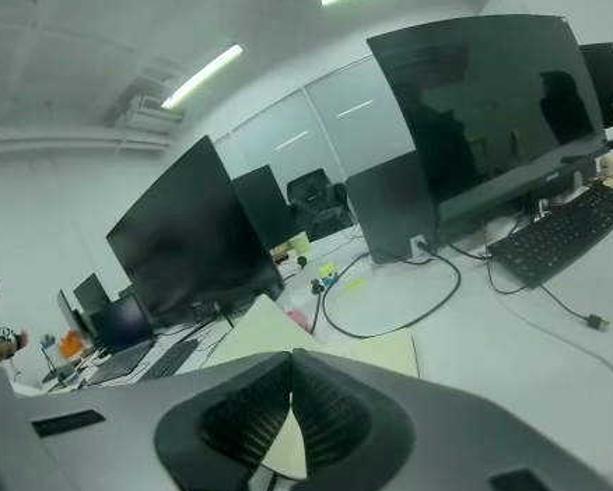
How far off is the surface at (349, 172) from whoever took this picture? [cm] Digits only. 294.5
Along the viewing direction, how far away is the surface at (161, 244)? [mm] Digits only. 540
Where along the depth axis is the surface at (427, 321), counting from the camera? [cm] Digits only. 32.6
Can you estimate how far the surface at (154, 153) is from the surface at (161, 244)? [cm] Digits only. 392.9
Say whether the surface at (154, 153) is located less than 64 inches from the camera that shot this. nope
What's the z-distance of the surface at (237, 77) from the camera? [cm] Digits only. 270.7
